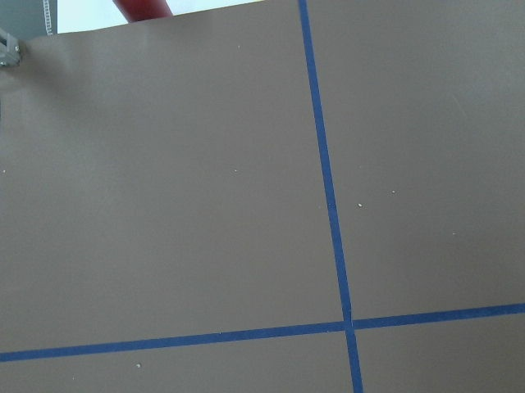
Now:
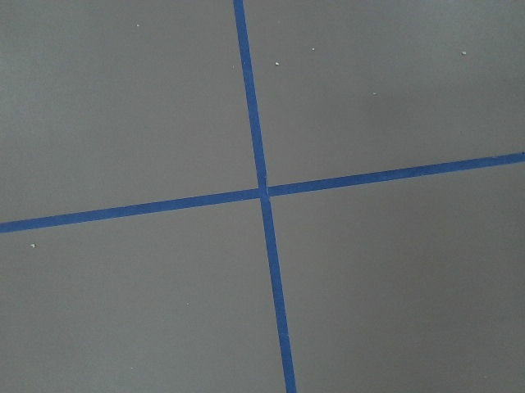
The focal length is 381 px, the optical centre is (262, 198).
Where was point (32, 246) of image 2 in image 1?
[138, 365]
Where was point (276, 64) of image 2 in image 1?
[359, 205]
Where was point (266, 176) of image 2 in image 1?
[350, 310]
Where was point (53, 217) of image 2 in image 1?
[157, 340]
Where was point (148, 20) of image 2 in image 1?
[246, 165]
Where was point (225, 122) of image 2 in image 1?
[313, 257]
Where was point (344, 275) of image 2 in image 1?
out of view
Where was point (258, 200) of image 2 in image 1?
[344, 332]
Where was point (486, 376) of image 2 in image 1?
out of view
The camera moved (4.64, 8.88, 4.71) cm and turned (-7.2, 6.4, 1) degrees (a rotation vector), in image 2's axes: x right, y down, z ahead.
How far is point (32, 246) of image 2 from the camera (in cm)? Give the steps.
Same point in image 1: (138, 365)
Lens distortion: small
With the camera's turn undone = (138, 365) rotated by (7.2, -6.4, -1) degrees = (99, 319)
Parallax in y = 319 - 246 = 73 px
Pixels from centre = 319 - 198 = 121 px
Depth = (focal length × move down - pixels from centre × move ahead) / parallax = (381 × 8.88 - 121 × 4.71) / 73 = (3383.28 - 569.91) / 73 = 2813.37 / 73 = 38.5 cm
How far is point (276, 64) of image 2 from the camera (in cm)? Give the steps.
Same point in image 1: (359, 205)
Lens distortion: small
With the camera's turn undone = (359, 205) rotated by (7.2, -6.4, -1) degrees = (315, 156)
Parallax in y = 156 - 64 = 92 px
Pixels from centre = 156 - 198 = -42 px
Depth = (focal length × move down - pixels from centre × move ahead) / parallax = (381 × 8.88 - (-42) × 4.71) / 92 = (3383.28 - (-197.82)) / 92 = 3581.1 / 92 = 38.9 cm
